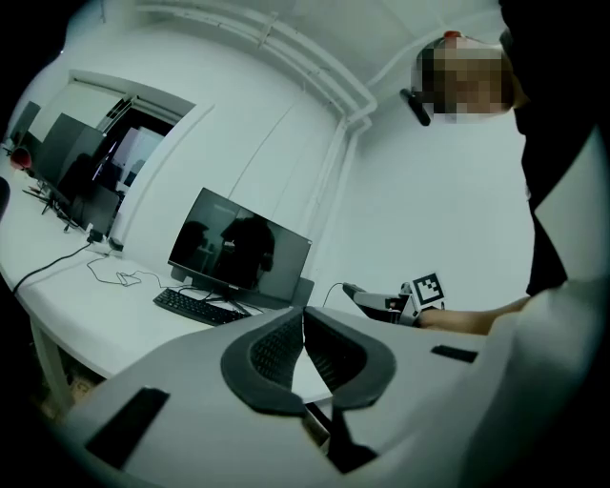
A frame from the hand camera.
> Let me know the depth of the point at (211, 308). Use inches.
18.4 inches
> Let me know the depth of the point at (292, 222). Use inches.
40.4 inches
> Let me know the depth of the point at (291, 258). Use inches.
29.5 inches
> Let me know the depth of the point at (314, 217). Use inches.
43.9 inches
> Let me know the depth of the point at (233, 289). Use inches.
26.3 inches
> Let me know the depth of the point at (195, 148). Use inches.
26.1 inches
